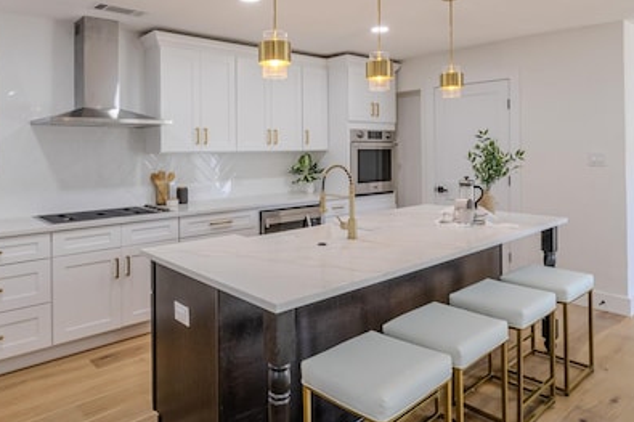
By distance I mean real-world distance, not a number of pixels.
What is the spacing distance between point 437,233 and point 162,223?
6.88 ft

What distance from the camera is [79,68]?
349cm

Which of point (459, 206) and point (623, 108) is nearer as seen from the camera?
point (459, 206)

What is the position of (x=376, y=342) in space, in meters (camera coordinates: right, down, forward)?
(0.23, 0.52, 1.97)

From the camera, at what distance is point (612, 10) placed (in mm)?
3633

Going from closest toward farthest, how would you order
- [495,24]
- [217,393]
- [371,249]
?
[217,393]
[371,249]
[495,24]

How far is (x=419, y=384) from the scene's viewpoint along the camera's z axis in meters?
1.77

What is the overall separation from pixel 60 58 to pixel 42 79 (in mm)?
220

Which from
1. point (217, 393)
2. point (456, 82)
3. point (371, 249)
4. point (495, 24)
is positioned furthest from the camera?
point (495, 24)

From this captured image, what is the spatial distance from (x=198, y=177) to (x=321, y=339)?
2667mm

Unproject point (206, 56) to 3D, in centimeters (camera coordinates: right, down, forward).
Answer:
(-101, -140, 406)

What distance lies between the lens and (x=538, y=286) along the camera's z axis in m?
2.82

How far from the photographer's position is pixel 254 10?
3.36 metres

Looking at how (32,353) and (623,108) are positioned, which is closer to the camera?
(32,353)

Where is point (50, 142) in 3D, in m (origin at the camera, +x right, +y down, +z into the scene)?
(-2.11, -0.55, 3.53)

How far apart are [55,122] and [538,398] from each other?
3559mm

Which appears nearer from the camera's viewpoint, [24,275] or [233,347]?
[233,347]

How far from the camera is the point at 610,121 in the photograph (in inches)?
161

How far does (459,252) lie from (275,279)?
3.22 feet

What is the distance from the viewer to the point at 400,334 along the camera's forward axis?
2.16 m

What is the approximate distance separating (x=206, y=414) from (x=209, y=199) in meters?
2.72

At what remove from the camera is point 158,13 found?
338 centimetres

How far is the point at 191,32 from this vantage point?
3.94m
